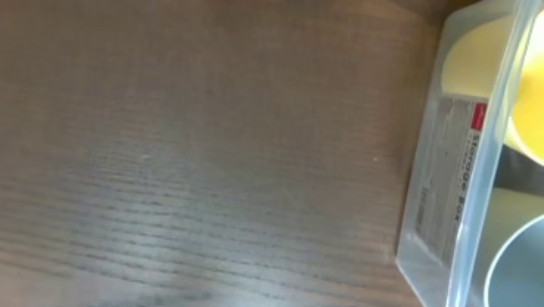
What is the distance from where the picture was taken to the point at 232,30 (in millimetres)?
272

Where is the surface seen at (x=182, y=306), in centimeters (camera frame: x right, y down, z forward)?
(-5.7, 9.7, 29.9)

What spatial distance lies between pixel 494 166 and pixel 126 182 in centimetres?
19.6

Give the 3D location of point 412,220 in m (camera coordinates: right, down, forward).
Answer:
(0.083, 0.040, 0.287)

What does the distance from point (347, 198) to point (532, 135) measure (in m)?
0.108

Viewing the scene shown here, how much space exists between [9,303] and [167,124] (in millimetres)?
148

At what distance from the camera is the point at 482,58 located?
0.219 metres

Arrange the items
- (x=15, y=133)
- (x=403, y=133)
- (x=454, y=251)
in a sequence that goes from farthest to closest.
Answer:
(x=403, y=133), (x=15, y=133), (x=454, y=251)

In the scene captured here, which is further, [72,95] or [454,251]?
[72,95]

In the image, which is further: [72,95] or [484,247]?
[72,95]

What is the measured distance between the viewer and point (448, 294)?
21.1cm

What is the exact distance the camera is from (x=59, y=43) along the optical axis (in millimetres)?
262

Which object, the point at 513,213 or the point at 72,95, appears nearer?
the point at 513,213

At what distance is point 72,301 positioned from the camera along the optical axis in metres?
0.290

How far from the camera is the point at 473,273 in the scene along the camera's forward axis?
21.9 centimetres

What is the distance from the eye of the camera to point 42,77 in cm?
26.4

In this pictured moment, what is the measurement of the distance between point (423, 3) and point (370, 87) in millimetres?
56

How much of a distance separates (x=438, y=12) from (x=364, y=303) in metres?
0.186

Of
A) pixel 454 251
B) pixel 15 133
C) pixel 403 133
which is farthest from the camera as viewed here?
pixel 403 133

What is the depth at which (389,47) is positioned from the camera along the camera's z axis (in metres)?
0.284

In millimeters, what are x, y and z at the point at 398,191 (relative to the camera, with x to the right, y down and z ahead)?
(79, 24, 301)

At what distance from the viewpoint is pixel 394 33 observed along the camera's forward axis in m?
0.283

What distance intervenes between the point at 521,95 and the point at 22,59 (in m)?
0.279
